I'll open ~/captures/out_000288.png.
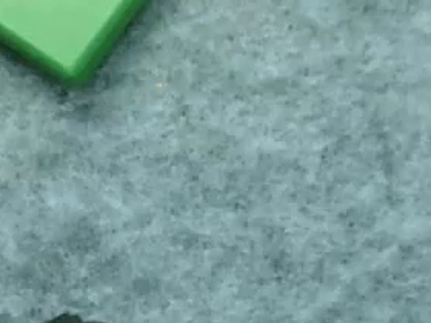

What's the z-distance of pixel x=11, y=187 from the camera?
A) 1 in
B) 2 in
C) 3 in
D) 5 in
D
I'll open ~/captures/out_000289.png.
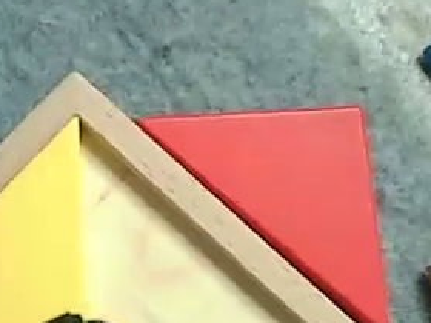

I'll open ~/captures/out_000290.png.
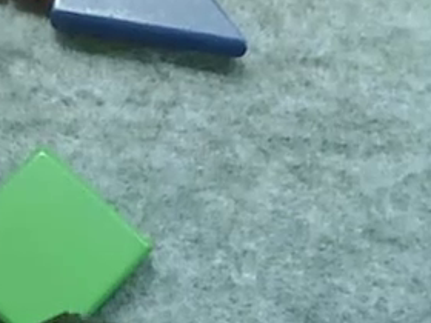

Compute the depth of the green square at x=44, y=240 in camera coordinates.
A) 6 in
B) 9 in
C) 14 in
A
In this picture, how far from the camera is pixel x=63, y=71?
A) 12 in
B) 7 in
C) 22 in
B
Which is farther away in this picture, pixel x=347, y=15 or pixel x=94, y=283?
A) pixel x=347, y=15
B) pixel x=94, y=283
A
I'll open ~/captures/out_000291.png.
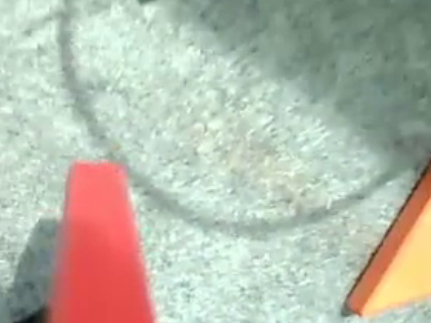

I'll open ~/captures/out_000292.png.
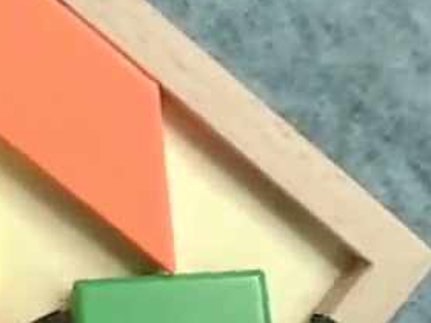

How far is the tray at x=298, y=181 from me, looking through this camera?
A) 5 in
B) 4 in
A
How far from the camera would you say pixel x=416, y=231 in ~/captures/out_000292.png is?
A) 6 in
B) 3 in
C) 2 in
A
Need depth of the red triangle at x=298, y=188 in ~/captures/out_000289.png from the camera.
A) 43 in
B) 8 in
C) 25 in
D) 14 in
B
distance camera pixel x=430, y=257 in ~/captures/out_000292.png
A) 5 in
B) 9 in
A
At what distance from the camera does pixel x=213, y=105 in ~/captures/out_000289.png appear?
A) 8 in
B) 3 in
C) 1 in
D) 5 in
A
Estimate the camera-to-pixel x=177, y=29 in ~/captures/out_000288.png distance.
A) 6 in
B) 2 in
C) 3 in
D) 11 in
A
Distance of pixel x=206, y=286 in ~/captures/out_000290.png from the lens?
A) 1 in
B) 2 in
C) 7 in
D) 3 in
C
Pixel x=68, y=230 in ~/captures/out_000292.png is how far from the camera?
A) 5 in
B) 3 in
A
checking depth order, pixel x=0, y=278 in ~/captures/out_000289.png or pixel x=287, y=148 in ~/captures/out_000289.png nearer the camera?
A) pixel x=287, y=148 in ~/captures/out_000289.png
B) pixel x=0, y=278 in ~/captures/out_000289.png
B
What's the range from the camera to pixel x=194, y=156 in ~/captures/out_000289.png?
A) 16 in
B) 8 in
B
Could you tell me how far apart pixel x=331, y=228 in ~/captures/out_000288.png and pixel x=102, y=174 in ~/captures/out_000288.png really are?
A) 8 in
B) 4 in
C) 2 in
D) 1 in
C
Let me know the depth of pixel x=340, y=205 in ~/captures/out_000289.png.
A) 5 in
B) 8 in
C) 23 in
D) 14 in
B
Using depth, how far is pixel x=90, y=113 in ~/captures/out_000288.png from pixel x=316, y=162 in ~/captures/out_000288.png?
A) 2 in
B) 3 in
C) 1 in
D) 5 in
A
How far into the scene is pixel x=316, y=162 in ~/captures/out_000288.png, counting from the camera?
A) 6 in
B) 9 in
A
